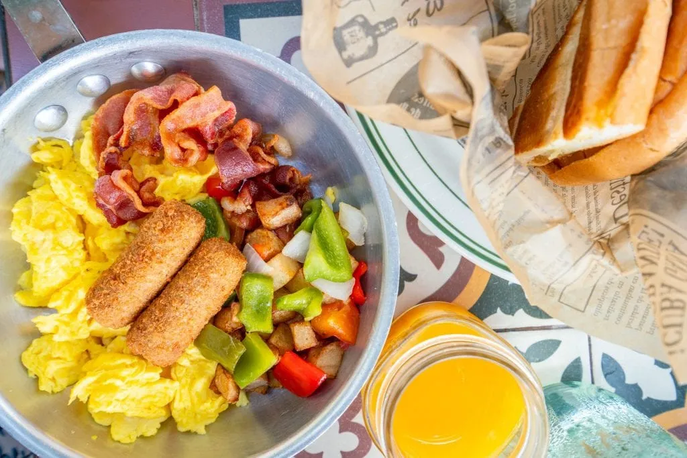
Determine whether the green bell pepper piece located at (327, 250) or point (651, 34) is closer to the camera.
Point (651, 34)

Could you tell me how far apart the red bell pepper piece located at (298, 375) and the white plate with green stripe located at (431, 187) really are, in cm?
Around 12.3 cm

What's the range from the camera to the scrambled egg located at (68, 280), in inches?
Around 17.4 in

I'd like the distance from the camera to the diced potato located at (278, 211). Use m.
Around 0.437 m

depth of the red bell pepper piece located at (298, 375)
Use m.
Around 0.439 m

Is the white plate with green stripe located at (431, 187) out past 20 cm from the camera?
Yes

